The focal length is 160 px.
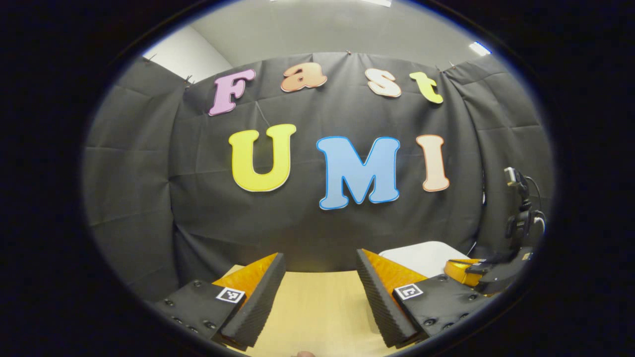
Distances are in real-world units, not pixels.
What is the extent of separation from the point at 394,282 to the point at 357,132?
0.784m

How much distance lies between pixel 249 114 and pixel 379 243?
104.8 cm

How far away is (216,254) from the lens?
700 mm

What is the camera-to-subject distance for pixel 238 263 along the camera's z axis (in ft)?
2.264

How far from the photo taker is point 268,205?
0.704 metres

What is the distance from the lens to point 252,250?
0.683m

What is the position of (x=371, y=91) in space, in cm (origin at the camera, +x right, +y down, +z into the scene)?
(32.3, -60.4, 74.9)

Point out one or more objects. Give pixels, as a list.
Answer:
- bin lid (421, 255)

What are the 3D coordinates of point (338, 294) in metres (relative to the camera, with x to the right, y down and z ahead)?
(0.084, 0.504, 0.476)

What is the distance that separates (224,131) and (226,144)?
0.104 metres

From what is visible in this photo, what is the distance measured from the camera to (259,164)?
757 mm

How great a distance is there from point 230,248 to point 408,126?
4.093 feet

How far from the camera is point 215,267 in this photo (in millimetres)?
701

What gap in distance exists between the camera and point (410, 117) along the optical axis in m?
0.739

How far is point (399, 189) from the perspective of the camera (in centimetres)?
70.6
